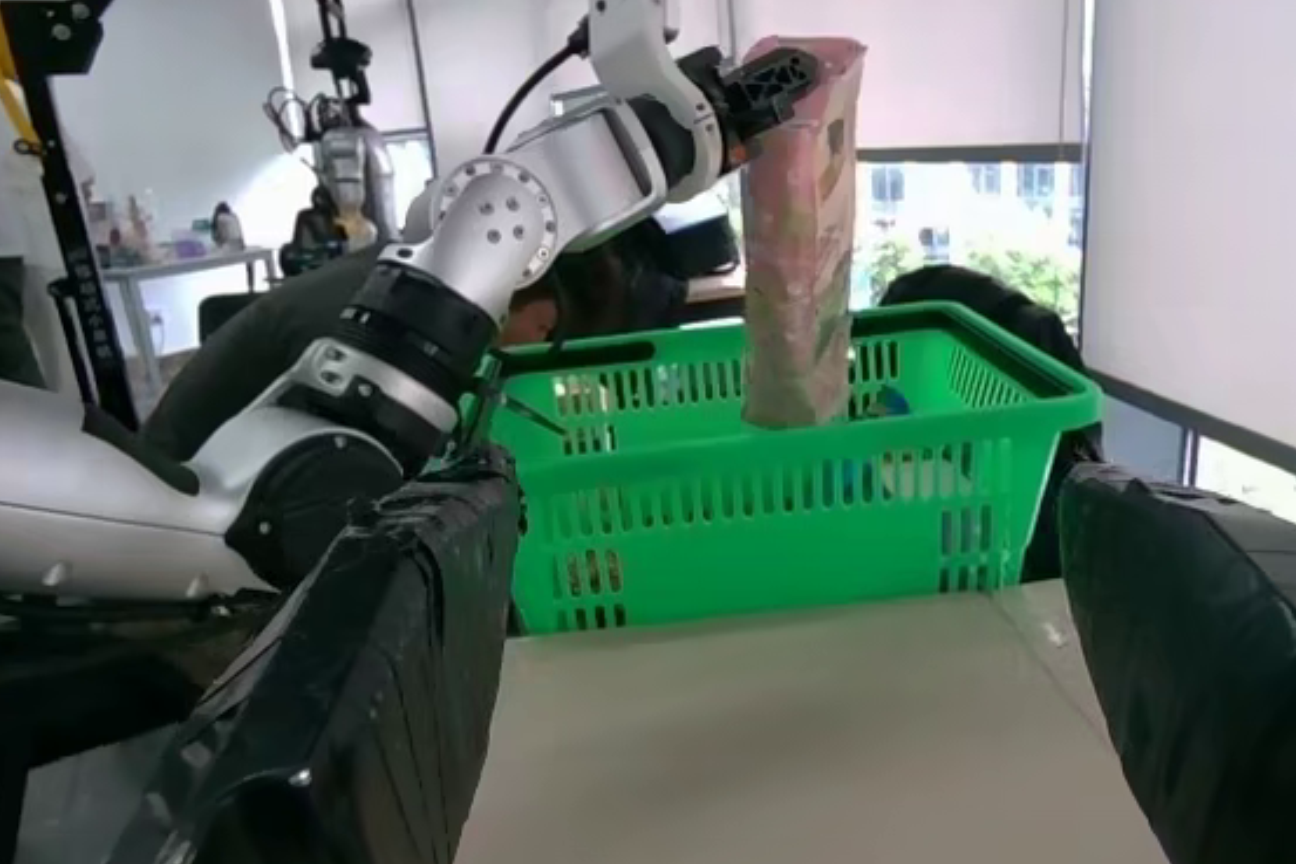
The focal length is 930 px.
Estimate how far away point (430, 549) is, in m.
0.073
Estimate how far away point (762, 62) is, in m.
0.457
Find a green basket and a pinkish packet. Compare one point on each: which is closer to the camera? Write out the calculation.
Green basket: pixel (669, 509), depth ≈ 58.9 cm
Pinkish packet: pixel (800, 181), depth ≈ 48.1 cm
Compare the depths: 48.1 < 58.9
Answer: pinkish packet
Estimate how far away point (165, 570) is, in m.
0.319
